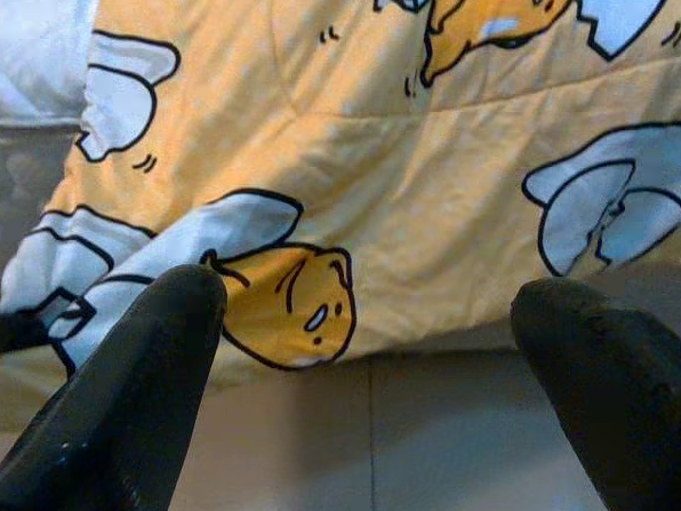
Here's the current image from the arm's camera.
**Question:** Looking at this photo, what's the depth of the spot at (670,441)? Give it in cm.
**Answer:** approximately 6 cm

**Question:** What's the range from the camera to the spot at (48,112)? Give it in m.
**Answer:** approximately 0.48 m

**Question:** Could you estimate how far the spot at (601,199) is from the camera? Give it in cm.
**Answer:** approximately 46 cm

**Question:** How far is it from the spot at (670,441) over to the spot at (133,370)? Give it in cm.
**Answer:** approximately 7 cm

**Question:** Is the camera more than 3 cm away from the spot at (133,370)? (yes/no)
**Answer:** yes

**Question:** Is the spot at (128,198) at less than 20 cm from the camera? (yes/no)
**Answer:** no

